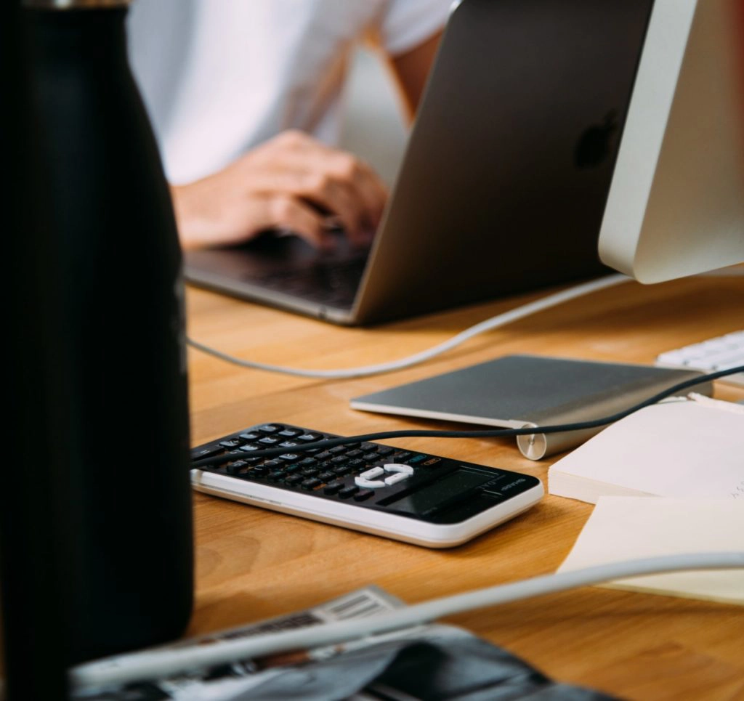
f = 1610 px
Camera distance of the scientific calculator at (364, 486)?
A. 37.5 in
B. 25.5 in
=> B
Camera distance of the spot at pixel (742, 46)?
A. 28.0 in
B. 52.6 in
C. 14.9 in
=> A
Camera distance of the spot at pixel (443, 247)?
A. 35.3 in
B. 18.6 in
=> A
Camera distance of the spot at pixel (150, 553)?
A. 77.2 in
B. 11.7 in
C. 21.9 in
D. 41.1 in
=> C
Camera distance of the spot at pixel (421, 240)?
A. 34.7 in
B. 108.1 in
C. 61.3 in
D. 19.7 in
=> A
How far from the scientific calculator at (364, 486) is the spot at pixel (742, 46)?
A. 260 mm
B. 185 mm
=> A
